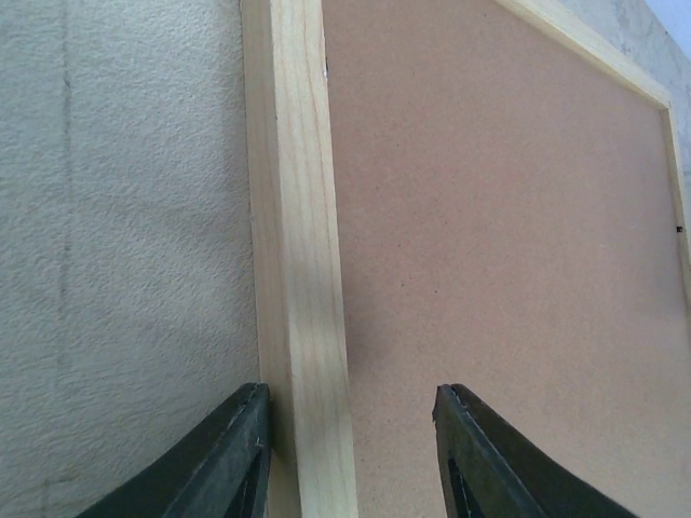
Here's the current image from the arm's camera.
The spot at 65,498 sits 7.5 centimetres from the camera.
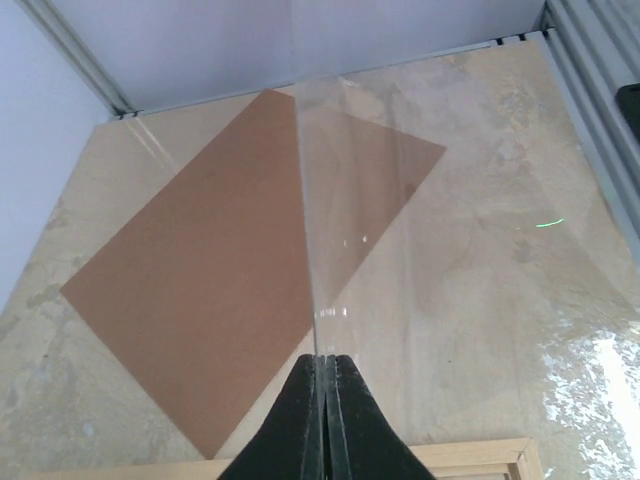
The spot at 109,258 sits 49.4 centimetres from the camera.
